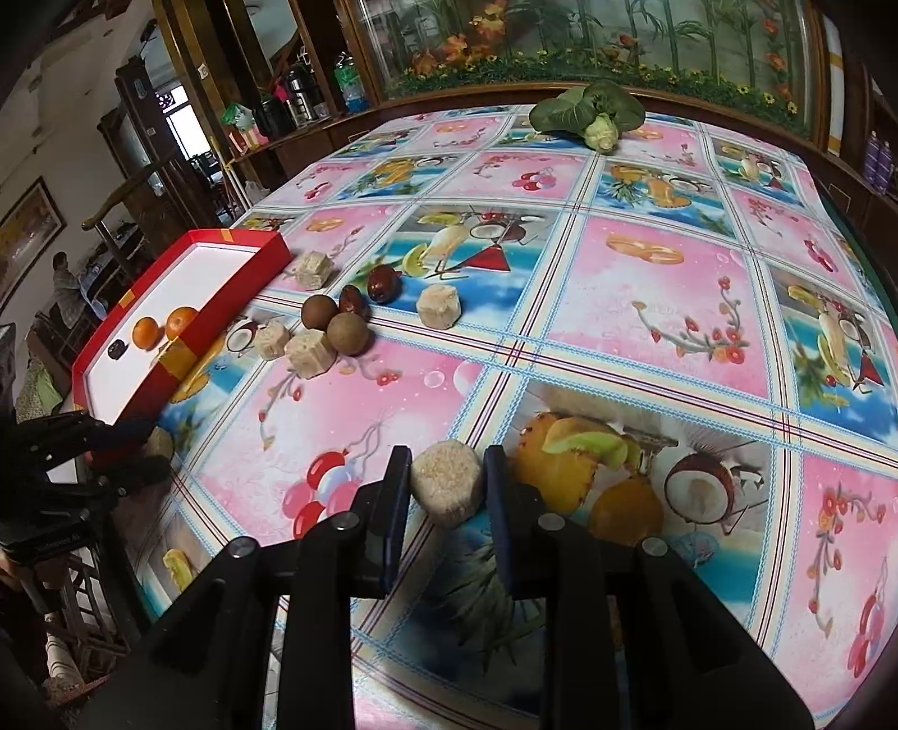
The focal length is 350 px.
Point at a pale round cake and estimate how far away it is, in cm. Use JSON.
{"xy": [448, 489], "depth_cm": 10.1}
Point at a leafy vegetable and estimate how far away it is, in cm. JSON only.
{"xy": [590, 115], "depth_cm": 28.4}
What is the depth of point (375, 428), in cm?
15.4
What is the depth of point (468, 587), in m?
0.103
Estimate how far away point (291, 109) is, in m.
1.284
